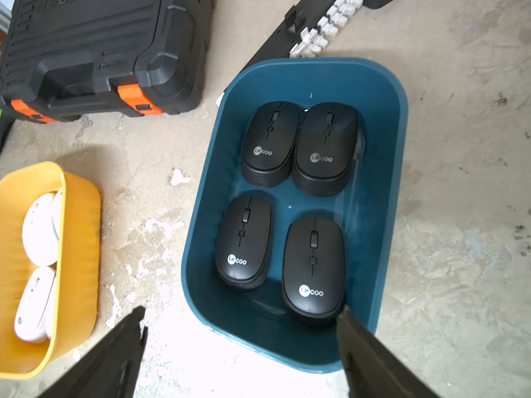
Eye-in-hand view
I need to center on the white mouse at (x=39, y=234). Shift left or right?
left
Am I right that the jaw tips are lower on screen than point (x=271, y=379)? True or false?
false
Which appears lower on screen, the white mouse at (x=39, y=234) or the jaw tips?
the jaw tips
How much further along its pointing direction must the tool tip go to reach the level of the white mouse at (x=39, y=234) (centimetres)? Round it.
21 centimetres
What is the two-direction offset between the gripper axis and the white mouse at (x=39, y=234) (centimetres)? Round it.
left: 29 centimetres, then down: 10 centimetres
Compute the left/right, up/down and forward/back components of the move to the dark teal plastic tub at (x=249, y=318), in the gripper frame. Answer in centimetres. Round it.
right: 1 centimetre, then down: 11 centimetres, then forward: 9 centimetres
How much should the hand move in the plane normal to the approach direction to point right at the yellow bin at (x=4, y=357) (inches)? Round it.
left: 12 inches, then down: 9 inches
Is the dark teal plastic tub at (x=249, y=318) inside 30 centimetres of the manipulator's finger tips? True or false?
true
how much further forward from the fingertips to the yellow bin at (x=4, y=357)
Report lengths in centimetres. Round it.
11 centimetres
